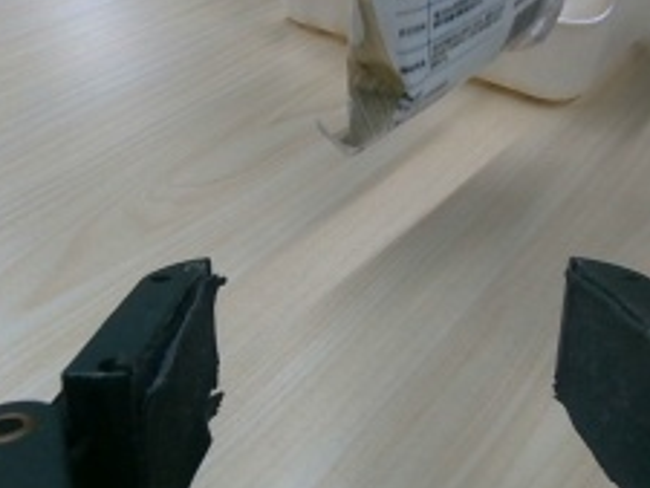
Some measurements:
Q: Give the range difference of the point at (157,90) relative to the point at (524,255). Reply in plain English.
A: The difference in camera distance, the point at (157,90) minus the point at (524,255), is 0.116 metres.
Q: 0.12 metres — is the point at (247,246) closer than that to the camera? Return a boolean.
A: False
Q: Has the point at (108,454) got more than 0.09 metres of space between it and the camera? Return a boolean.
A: False
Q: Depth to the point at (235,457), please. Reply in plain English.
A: From the lens, the point at (235,457) is about 0.193 metres away.
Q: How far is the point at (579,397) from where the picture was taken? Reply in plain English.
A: The z-distance from the camera to the point at (579,397) is 0.092 metres.
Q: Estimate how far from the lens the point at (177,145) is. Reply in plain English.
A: The distance from the camera to the point at (177,145) comes out to 0.330 metres.
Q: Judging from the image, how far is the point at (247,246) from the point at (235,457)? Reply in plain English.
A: Between the point at (247,246) and the point at (235,457), the distance is 0.100 metres.
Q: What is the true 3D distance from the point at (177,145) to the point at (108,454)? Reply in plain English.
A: A straight line from the point at (177,145) to the point at (108,454) would be 0.276 metres long.
